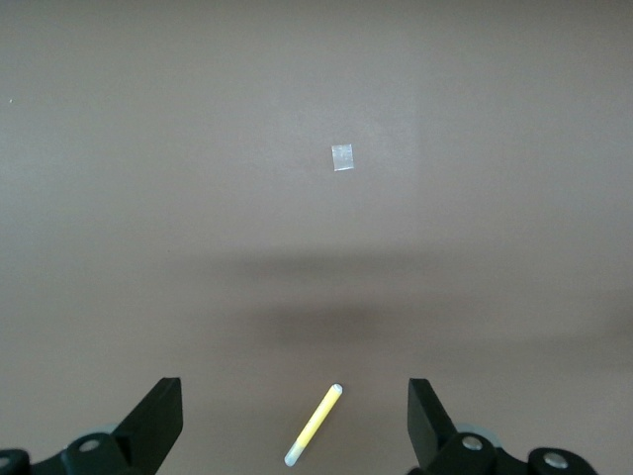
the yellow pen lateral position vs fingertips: Right by 0.03 m.
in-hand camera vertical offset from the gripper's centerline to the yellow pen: Down by 0.16 m.
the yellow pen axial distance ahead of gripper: 0.32 m.
